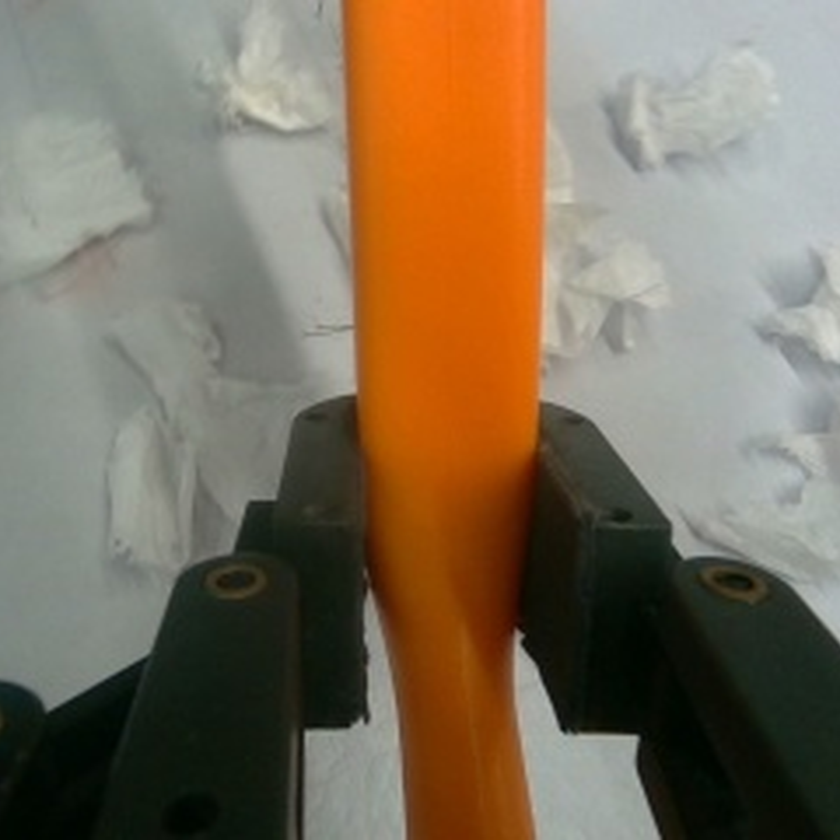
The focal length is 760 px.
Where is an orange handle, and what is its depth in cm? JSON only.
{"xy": [446, 57], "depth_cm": 7.7}
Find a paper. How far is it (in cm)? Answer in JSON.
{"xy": [54, 190], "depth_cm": 22.9}
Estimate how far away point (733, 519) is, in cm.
21.2
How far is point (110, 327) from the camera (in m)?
0.216
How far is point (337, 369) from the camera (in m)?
0.218
